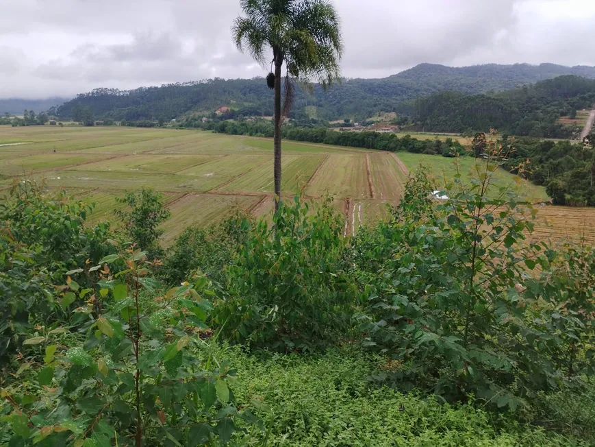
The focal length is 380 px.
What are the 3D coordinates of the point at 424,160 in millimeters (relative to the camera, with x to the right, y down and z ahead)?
(3561, -1761, 10598)

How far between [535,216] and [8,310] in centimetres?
449

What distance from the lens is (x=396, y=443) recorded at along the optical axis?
2.81 meters

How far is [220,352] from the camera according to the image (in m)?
4.05

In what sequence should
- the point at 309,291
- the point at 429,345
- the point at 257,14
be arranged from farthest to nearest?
the point at 257,14
the point at 309,291
the point at 429,345

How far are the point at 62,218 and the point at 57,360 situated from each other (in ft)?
14.3

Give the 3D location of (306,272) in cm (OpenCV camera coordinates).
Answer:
(11, 59, 454)

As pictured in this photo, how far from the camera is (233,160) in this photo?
201 ft

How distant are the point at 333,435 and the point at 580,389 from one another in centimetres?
251

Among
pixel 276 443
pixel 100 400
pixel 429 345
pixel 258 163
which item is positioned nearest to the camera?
pixel 100 400

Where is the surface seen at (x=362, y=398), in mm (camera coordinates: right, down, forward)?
(586, 1576, 3398)

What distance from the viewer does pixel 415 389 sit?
3556mm

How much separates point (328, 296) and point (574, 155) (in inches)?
2007

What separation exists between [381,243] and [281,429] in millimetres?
3831

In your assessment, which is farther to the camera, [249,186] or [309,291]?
[249,186]

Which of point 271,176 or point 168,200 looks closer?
point 168,200

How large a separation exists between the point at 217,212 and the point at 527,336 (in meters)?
30.3

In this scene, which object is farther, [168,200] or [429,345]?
[168,200]

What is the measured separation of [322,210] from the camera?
5363mm

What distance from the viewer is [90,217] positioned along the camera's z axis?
25.5 metres

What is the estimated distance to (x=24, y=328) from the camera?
2.98 m

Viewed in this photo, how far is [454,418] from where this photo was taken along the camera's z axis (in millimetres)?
3053

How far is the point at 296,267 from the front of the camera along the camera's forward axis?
175 inches
